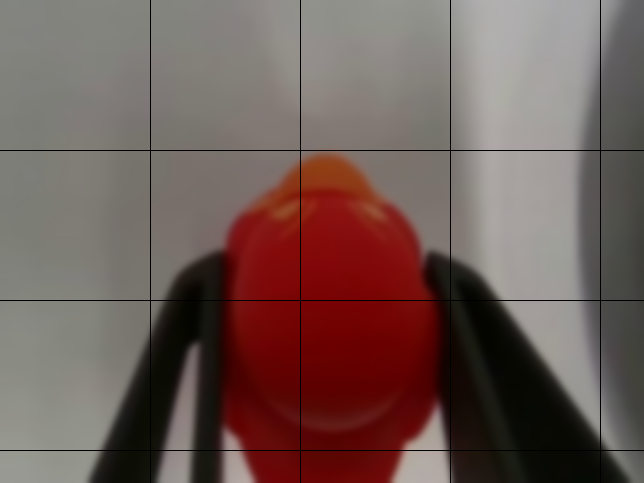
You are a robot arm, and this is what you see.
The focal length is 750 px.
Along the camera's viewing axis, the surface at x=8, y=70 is 0.136 m out.
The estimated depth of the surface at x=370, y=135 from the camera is 0.150 m.
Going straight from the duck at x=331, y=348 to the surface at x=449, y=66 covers 0.078 m.
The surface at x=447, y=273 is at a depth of 0.113 m.
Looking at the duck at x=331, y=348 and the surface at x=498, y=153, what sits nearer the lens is the duck at x=331, y=348.
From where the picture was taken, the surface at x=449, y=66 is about 0.155 m away.
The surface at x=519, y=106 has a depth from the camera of 0.157 m.
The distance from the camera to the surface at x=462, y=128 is 0.155 m.
